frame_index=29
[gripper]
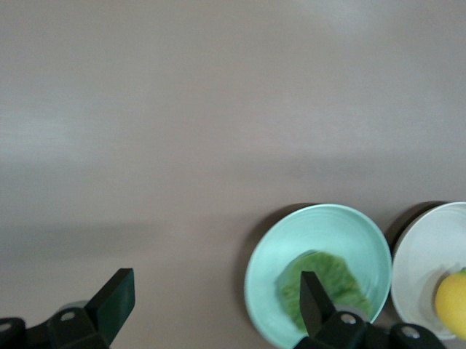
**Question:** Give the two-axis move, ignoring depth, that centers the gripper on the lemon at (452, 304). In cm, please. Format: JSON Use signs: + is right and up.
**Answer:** {"right_cm": 29.1, "up_cm": -11.9}

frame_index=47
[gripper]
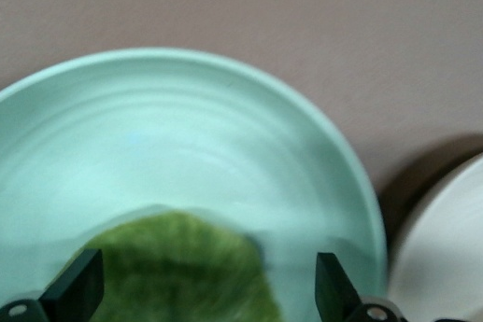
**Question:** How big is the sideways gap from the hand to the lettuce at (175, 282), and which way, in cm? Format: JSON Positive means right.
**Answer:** {"right_cm": -1.5}

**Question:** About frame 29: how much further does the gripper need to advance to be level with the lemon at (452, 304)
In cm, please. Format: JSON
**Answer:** {"value_cm": 18.9}

